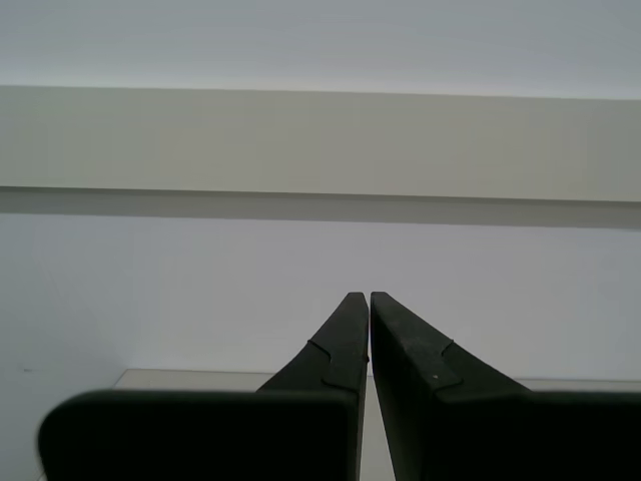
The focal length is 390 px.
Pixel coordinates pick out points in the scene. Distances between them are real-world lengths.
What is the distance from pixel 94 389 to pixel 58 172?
1.145 feet

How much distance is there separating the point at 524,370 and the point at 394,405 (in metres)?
0.643

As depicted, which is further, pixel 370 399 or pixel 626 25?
pixel 370 399

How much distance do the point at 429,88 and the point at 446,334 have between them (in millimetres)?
351

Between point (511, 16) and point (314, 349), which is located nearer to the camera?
point (314, 349)

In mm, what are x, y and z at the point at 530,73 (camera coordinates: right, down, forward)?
(237, -202, 458)

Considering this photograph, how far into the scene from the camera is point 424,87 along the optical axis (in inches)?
18.11

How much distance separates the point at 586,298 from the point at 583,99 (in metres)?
0.298

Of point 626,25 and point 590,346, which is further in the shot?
point 590,346

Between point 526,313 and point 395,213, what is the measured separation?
26.0 centimetres

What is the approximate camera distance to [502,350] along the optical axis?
0.608 m

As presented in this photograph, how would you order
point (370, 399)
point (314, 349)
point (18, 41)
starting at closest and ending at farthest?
point (314, 349) → point (18, 41) → point (370, 399)

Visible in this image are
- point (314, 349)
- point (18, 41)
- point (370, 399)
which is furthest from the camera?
point (370, 399)

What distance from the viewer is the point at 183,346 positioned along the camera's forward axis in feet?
1.930

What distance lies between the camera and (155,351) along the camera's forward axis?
0.590 metres

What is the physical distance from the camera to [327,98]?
0.425 meters

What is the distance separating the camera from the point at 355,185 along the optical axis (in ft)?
1.516

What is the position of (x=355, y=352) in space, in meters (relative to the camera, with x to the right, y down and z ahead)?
(0.005, 0.019, 0.070)

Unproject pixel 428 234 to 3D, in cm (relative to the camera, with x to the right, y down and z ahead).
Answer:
(13.6, -1.4, 53.8)

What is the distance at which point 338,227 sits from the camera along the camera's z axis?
1.738 feet

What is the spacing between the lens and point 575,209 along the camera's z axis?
1.741 feet

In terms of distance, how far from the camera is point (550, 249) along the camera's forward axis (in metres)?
0.551

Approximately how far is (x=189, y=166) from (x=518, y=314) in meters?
0.502
